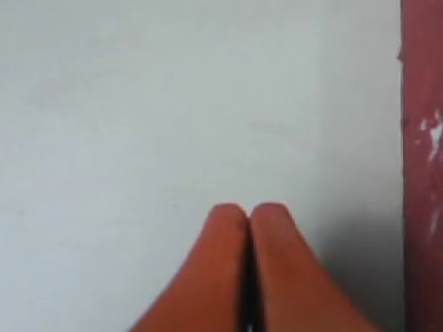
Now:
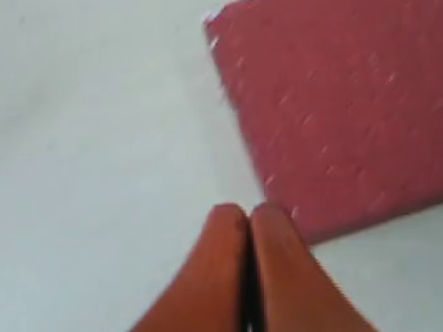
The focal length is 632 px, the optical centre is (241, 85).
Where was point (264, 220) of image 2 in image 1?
on the gripper
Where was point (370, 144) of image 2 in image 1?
out of view
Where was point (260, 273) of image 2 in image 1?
on the gripper
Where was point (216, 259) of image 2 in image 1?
on the gripper
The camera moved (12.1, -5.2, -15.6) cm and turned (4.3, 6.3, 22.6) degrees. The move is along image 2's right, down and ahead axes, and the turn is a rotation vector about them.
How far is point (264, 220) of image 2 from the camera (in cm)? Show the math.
In image 1: it moves with the camera, so can't triangulate
Estimated depth ≈ 10.7 cm
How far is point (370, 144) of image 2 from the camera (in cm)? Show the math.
In image 1: out of view, so can't triangulate
Estimated depth ≈ 27.8 cm
